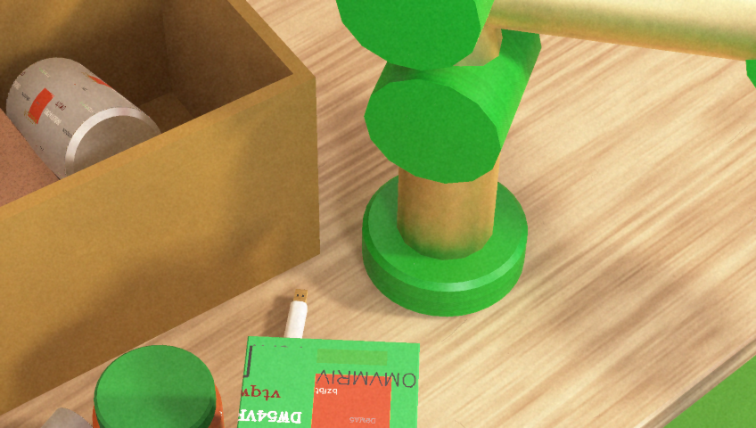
ok so pixel x=449, y=19 and pixel x=234, y=214, which one is further away from the camera in this shot
A) pixel x=449, y=19
B) pixel x=234, y=214
Answer:
B
Report the depth value at the can at pixel x=74, y=116.
A) 39.7 in
B) 72.9 in
Answer:
A
Give me the depth of pixel x=74, y=239.
A) 15.8 in
B) 24.4 in
C) 37.9 in
D) 10.2 in
Answer:
C
What's the camera's distance to the plug at pixel x=297, y=315?
A) 19.3 in
B) 13.0 in
C) 28.5 in
D) 42.1 in
Answer:
D
